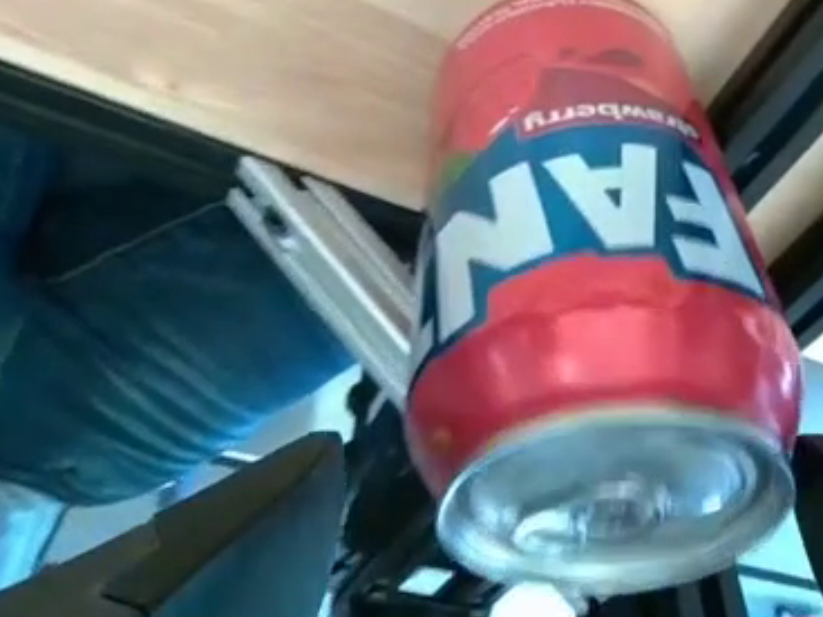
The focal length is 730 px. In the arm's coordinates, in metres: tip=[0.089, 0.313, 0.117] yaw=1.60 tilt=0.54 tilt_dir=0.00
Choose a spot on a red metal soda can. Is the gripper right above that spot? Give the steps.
Red metal soda can: at (604, 394)
Spot straight below the gripper: (570, 466)
Offset right in the picture ~ 0.003 m
Offset up in the picture ~ 0.016 m
Picture right, in the arm's axes = (cos(yaw), sin(yaw)) = (cos(1.60), sin(1.60)) = (-0.029, 1.000)
Picture up, in the arm's axes = (-sin(yaw), cos(yaw)) = (-1.000, -0.029)
Move = offset right * picture right + offset up * picture up = 0.003 * (-0.029, 1.000) + 0.016 * (-1.000, -0.029) = (-0.016, 0.003) m
Target = tip + move = (0.089, 0.313) + (-0.016, 0.003) = (0.073, 0.316) m
Distance to move = sqrt((-0.016)**2 + 0.003**2) = 0.016 m
Lined up (within 0.02 m)? 0.016 < 0.02, so yes
